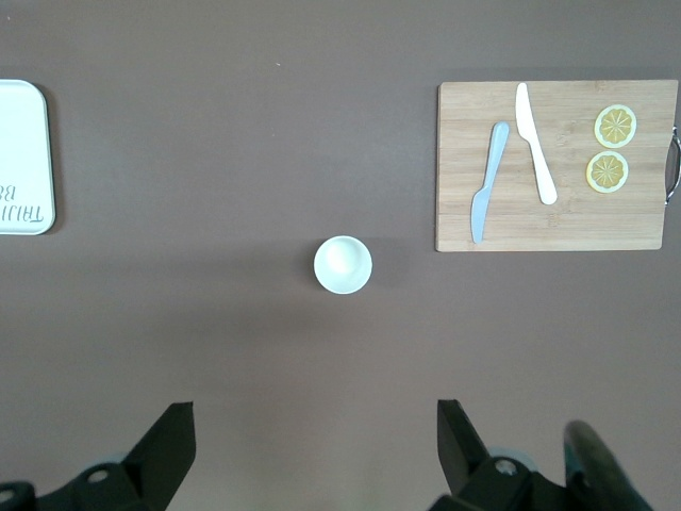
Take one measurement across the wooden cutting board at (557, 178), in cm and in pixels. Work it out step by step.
Physical span: about 23.6 cm
Opposite edges: (557, 82), (557, 249)
Span in pixels = 249 - 82 = 167 px
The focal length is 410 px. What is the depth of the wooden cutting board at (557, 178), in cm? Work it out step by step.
Depth = focal length * physical span / span in pixels = 410 * 23.6 / 167 = 57.9 cm
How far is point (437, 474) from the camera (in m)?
0.669
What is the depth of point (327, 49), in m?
0.581
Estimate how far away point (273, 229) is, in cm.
61.8
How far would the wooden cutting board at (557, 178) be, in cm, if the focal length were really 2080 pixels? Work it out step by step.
Depth = focal length * physical span / span in pixels = 2080 * 23.6 / 167 = 293.9 cm
